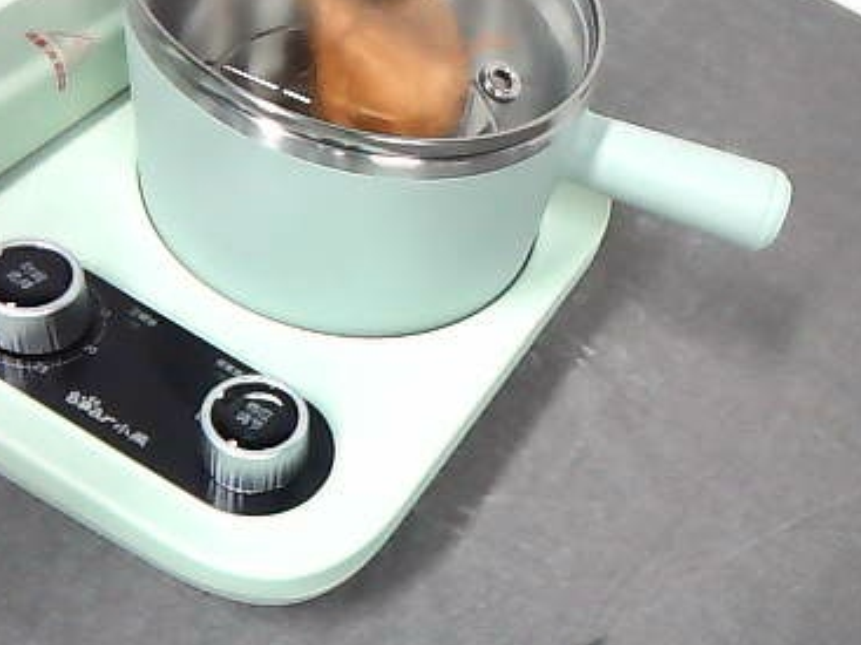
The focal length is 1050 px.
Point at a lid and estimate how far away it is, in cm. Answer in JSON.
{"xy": [268, 10], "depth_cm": 39.3}
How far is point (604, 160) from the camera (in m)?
0.38
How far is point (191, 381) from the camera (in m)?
0.35
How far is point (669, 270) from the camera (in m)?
0.53
